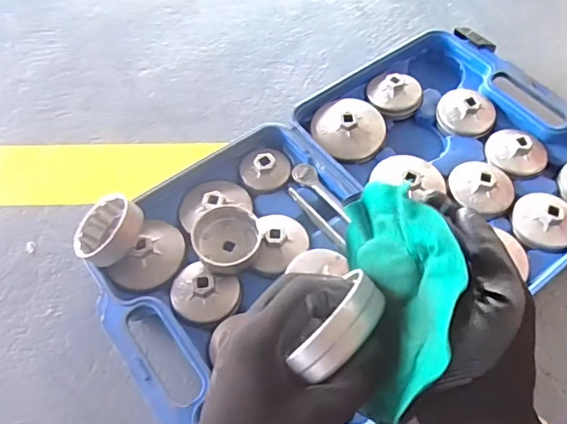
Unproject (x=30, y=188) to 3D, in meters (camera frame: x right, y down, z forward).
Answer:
(-0.342, -0.032, 0.679)

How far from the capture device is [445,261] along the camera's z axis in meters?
0.28

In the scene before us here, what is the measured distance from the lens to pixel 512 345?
286 millimetres

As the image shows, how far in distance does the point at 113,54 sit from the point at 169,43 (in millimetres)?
91

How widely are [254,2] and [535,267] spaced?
25.06 inches

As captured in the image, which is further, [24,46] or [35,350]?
[24,46]

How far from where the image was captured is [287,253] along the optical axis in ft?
1.94

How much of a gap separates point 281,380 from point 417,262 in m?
0.11

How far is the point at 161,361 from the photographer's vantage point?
22.02 inches

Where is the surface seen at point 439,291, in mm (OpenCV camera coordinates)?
(86, 44, 275)

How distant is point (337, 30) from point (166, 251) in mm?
498

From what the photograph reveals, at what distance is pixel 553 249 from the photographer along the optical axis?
0.60 metres

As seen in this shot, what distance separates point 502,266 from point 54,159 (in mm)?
603

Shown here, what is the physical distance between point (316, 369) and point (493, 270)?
12.3 centimetres

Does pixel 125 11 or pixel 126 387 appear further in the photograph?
pixel 125 11

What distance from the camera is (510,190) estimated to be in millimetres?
633

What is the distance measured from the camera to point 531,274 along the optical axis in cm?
58.1

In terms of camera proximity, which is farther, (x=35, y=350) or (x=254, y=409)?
(x=35, y=350)

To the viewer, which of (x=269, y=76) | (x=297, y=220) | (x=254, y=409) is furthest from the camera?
(x=269, y=76)

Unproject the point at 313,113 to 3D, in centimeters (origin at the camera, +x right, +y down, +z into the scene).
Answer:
(4.2, -13.9, 70.4)

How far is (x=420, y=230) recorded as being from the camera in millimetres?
296

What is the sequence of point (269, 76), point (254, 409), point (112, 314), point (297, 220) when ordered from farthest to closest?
1. point (269, 76)
2. point (297, 220)
3. point (112, 314)
4. point (254, 409)

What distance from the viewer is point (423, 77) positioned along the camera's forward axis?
0.77 m
